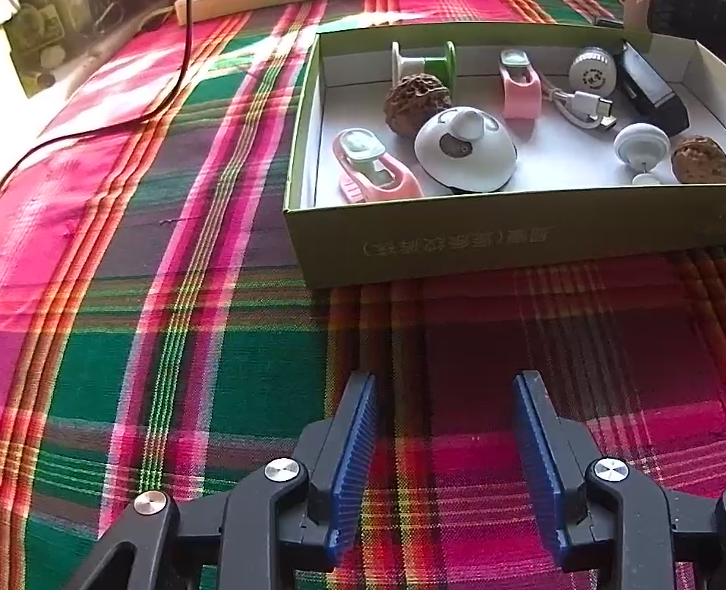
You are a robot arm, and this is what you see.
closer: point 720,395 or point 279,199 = Point 720,395.
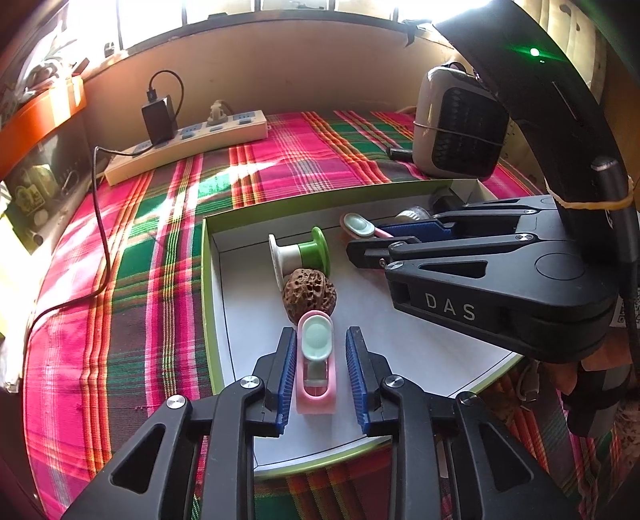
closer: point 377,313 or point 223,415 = Point 223,415.
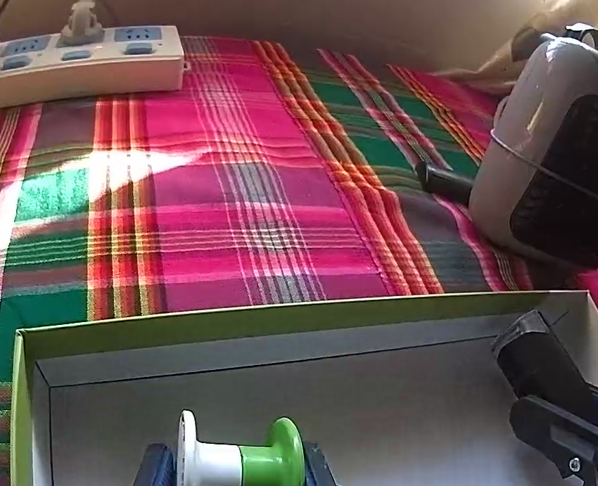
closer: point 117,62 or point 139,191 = Point 139,191.
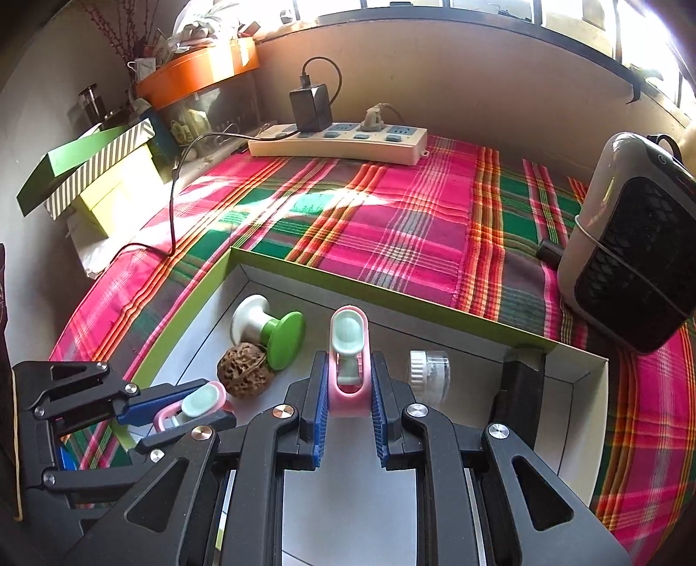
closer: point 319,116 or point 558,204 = Point 558,204.
